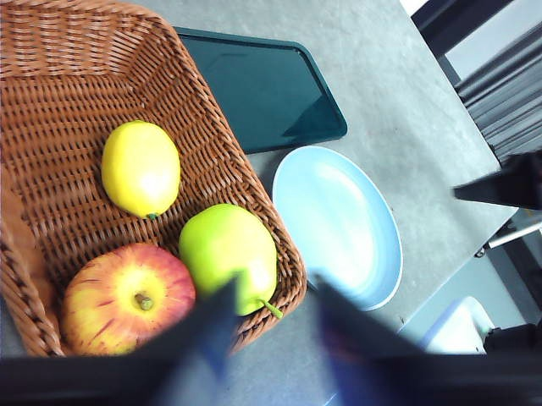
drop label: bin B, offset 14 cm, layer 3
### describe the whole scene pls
A brown wicker basket holding a yellow fruit, a green fruit and a red-yellow apple sits on a grey tabletop. Next to it are a pale blue oval dish and a dark green rectangular tray. Blurry dark gripper parts show along the bottom edge.

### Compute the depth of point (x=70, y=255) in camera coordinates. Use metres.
0.272 meters

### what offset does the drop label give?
14 cm

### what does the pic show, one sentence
A wrist-camera view of a grey table with a wicker basket of fruit, a light blue dish and a dark tray.

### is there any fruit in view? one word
Yes

